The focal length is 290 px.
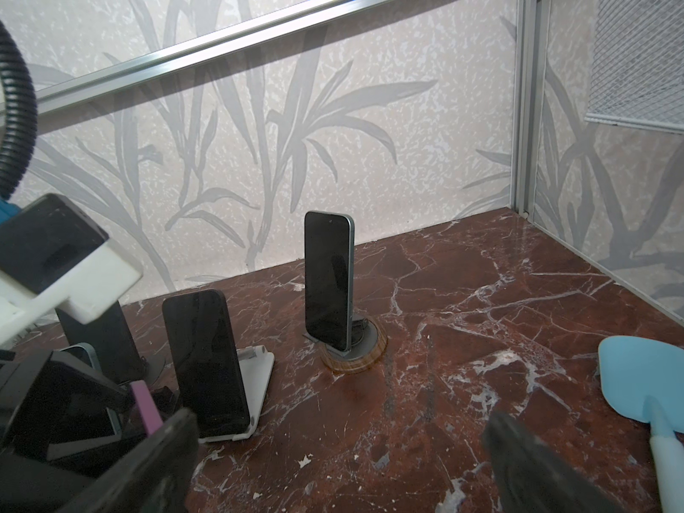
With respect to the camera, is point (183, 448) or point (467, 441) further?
point (467, 441)

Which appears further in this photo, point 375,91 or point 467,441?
point 375,91

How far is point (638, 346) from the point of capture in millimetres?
280

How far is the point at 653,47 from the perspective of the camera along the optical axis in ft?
0.817

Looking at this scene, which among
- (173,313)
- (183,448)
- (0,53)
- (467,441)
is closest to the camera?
(183,448)

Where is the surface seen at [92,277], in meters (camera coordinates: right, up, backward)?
(-0.102, -0.008, -0.117)

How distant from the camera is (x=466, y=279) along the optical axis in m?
0.443

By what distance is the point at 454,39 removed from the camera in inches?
19.75

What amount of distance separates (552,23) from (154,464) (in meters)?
0.665

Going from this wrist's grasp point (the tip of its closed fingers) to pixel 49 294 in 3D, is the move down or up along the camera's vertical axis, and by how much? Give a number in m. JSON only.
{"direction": "up", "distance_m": 0.037}

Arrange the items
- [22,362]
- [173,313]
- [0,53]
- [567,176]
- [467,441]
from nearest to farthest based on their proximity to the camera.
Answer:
[0,53]
[22,362]
[467,441]
[173,313]
[567,176]

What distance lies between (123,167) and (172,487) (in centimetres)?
66.4

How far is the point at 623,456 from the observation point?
229 millimetres

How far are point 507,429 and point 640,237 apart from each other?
1.558ft

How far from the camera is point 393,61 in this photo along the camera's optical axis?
20.18 inches

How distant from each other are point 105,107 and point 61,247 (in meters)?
0.579

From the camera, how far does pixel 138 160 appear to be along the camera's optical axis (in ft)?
1.853

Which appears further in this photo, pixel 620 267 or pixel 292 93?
pixel 292 93

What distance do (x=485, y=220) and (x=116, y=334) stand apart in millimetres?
641

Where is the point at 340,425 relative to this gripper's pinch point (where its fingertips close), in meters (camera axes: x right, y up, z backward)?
(0.000, -0.116, -0.210)

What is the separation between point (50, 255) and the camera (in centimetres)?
10.9

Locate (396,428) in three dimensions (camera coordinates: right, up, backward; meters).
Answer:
(0.054, -0.161, -0.288)

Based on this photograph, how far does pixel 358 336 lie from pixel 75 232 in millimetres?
314

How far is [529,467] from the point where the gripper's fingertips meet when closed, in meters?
0.054

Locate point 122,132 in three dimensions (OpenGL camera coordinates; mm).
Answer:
(-416, 221, -541)

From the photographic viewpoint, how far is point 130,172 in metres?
0.575

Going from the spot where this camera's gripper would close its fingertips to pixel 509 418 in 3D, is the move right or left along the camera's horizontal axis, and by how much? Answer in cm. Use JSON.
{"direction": "right", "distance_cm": 5.2}
